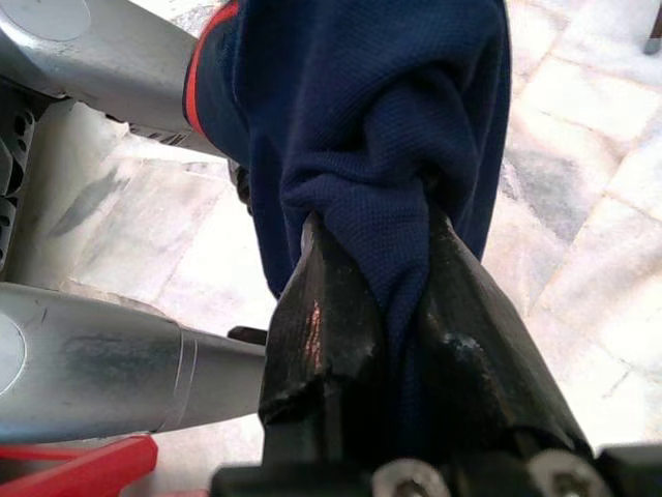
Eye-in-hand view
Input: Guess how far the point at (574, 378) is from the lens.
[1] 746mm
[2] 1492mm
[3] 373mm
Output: [1] 746mm
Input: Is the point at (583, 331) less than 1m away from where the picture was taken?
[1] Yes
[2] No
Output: [1] Yes
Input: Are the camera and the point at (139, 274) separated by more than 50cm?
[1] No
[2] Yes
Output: [2] Yes
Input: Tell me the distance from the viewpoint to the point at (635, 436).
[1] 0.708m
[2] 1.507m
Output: [1] 0.708m
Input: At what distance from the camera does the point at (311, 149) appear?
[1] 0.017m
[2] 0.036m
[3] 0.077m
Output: [3] 0.077m
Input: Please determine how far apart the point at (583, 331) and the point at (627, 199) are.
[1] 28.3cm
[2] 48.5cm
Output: [1] 28.3cm
